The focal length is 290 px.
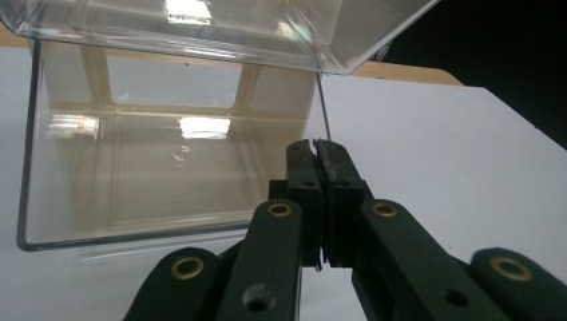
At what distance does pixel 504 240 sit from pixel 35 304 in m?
0.38

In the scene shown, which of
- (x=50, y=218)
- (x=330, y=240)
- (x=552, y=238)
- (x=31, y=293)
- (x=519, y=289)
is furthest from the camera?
(x=552, y=238)

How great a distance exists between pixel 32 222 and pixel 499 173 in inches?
18.25

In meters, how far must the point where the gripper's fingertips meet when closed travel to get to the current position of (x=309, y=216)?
0.03

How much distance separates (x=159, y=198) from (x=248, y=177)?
7.1 cm

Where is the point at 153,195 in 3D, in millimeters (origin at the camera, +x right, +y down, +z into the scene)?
(-94, 25, 208)

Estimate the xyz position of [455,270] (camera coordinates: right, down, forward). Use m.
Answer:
(0.032, 0.020, 0.054)

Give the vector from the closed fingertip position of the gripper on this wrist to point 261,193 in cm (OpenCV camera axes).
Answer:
(-2.8, 2.5, 12.5)

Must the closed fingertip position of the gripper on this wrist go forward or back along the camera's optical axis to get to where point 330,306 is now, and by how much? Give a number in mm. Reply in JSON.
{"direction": "forward", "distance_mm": 77}

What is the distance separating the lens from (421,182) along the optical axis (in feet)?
1.03

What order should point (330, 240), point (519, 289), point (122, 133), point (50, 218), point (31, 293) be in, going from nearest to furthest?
1. point (519, 289)
2. point (330, 240)
3. point (31, 293)
4. point (50, 218)
5. point (122, 133)

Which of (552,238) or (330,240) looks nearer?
(330,240)

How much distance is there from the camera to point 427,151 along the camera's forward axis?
0.36 m

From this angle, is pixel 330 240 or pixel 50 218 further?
pixel 50 218

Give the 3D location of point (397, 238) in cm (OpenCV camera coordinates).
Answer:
(2.5, 1.7, 6.3)

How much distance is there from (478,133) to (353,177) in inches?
18.02

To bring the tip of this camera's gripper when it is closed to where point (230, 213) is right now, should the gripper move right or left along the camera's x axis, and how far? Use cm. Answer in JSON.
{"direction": "left", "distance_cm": 4.9}

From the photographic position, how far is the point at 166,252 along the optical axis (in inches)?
7.25

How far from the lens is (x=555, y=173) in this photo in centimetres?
42.8

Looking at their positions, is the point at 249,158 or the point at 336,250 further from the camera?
the point at 249,158

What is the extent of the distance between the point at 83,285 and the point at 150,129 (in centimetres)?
13.5

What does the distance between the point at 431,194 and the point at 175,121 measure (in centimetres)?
26.8

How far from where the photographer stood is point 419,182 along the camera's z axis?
313 mm

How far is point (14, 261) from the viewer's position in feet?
0.52

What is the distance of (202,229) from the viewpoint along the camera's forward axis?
0.20 m

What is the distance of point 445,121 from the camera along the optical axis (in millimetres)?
441

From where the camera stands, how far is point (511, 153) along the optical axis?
0.43m
